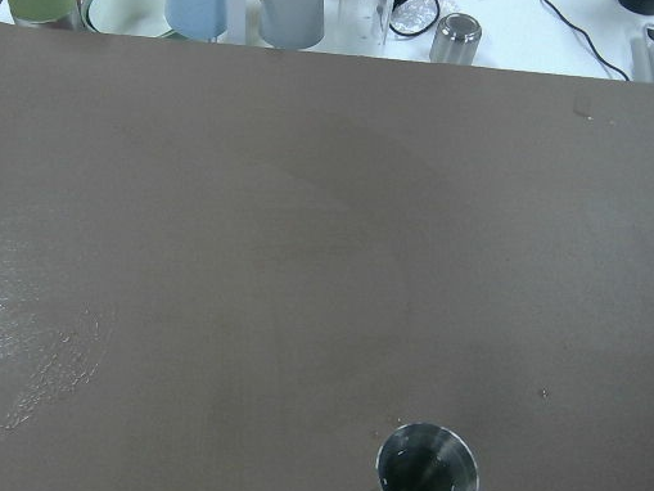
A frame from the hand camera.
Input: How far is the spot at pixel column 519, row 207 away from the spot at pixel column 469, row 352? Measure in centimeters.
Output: 15.4 cm
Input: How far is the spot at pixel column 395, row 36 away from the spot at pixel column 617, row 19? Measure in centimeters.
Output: 35.0 cm
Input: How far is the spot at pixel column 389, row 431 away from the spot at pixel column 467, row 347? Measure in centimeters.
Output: 8.8 cm
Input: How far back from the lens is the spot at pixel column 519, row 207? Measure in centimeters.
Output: 52.6 cm
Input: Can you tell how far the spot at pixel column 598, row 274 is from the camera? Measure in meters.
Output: 0.493 m
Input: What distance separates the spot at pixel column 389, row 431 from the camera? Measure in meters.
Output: 0.401 m
